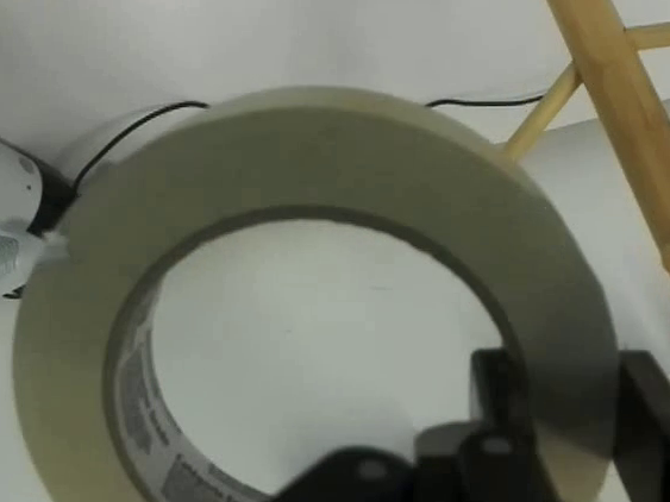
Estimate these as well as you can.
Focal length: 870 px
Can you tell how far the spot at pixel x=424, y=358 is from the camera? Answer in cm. 76.5 centimetres
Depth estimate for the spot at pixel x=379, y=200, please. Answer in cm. 14.8 centimetres
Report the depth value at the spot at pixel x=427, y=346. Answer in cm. 77.0 centimetres
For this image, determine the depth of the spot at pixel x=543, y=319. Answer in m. 0.152 metres
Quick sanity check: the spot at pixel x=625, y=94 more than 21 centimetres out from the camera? yes
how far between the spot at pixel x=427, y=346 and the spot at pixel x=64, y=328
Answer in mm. 630 millimetres
